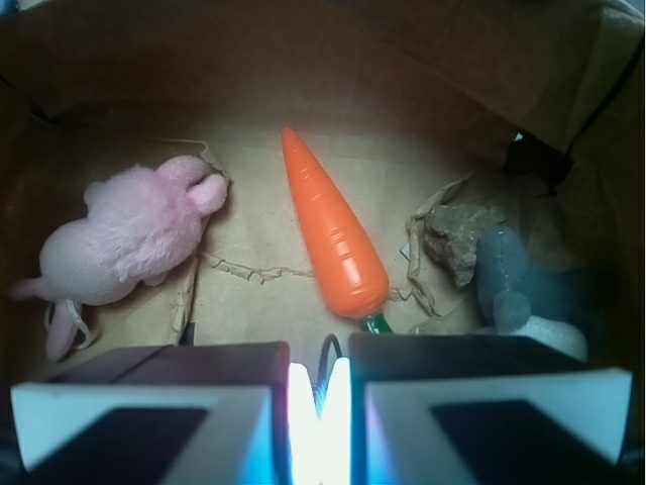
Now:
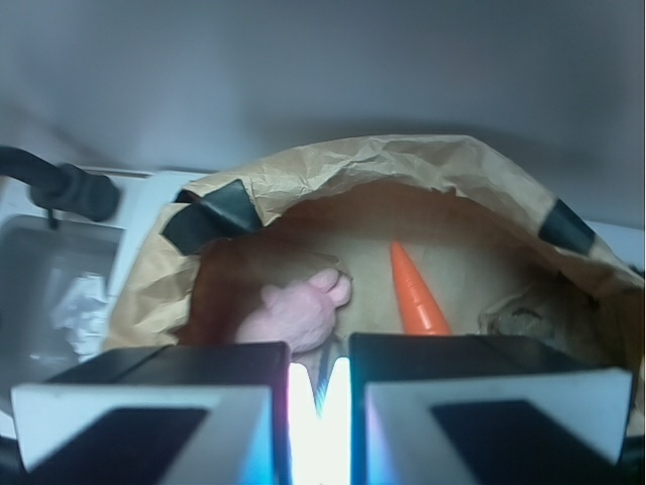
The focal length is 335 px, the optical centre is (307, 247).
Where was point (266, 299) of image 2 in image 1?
[89, 200]
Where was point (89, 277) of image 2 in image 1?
out of view
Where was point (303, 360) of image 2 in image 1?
[158, 298]
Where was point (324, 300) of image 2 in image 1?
[175, 195]
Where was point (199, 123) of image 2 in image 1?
out of view
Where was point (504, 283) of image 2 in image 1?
[436, 179]
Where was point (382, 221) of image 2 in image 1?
[270, 100]
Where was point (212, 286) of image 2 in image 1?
[31, 203]
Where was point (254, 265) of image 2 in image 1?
[93, 171]
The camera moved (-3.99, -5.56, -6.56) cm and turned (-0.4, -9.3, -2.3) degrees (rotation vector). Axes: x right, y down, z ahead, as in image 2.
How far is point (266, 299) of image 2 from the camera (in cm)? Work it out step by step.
Match in image 1: (89, 200)
Lens distortion: too large to triangulate
Estimated depth ≈ 20.6 cm
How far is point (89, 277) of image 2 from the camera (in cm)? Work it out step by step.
Match in image 1: out of view, so can't triangulate
Estimated depth ≈ 28.5 cm
